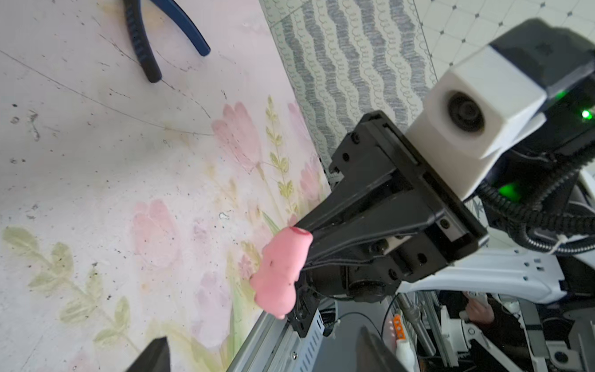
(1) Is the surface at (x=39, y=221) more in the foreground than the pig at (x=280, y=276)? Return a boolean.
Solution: false
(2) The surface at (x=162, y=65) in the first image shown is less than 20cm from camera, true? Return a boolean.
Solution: false
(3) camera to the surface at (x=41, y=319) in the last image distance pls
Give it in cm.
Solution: approx. 19.4cm
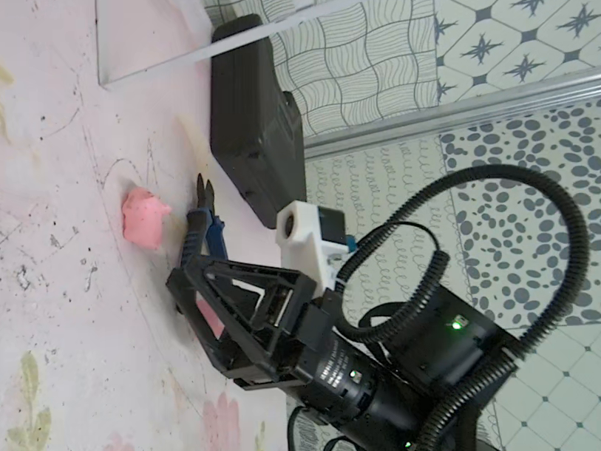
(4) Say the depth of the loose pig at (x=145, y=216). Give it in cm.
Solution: approx. 36.6cm
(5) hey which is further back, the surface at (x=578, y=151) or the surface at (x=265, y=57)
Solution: the surface at (x=578, y=151)
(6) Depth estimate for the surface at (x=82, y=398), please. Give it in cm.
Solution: approx. 28.9cm
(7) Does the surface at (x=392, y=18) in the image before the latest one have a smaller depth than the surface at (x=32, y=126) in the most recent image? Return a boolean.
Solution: false
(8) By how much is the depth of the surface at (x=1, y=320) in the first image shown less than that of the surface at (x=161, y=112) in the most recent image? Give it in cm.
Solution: 29.6cm
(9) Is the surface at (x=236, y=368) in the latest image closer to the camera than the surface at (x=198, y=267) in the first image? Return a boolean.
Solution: false
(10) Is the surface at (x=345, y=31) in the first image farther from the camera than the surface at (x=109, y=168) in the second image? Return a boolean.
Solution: true
